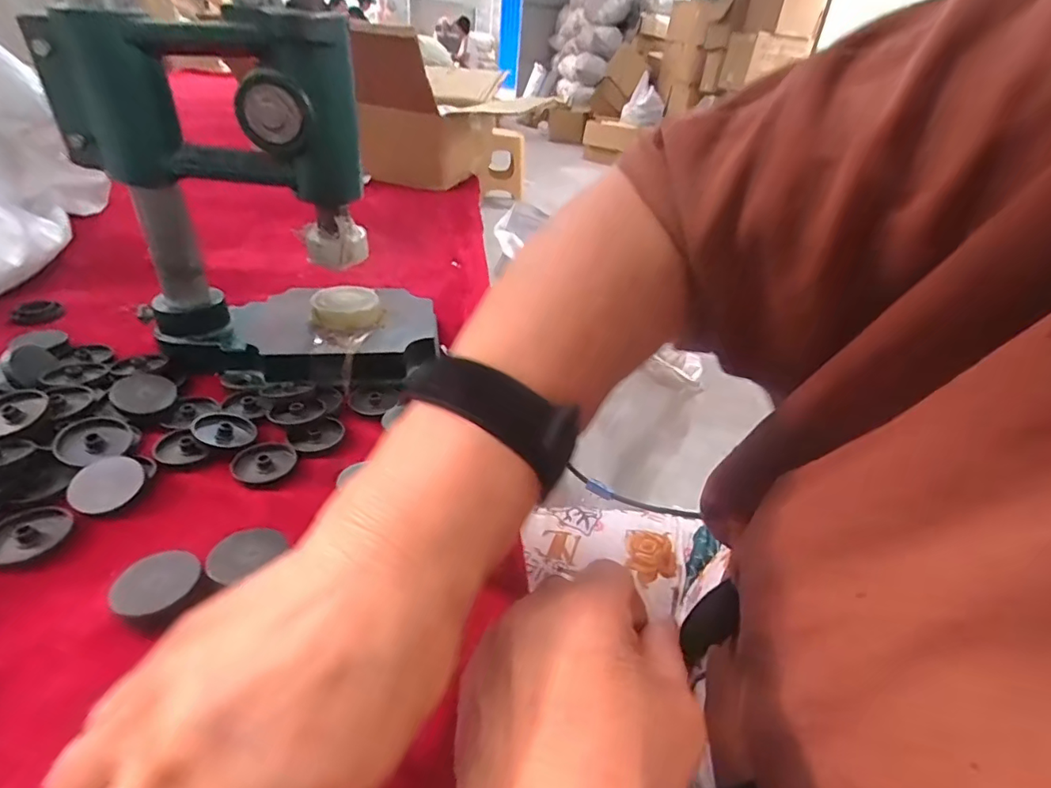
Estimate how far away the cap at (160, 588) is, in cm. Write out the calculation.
Edges: (109, 607), (200, 561)
Actual size: about 4.4 cm
Size in the image = sqrt((200 - 109)^2 + (607 - 561)^2) = 102 px
Focal length: about 530 px
Distance from the camera = focal length * actual size / size in the image = 530 * 4.4 / 102 = 22.9 cm
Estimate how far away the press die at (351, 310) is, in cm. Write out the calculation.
Edges: (310, 310), (383, 310)
Actual size: about 5.4 cm
Size in the image = 383 - 310 = 73 px
Distance from the camera = focal length * actual size / size in the image = 530 * 5.4 / 73 = 39.2 cm
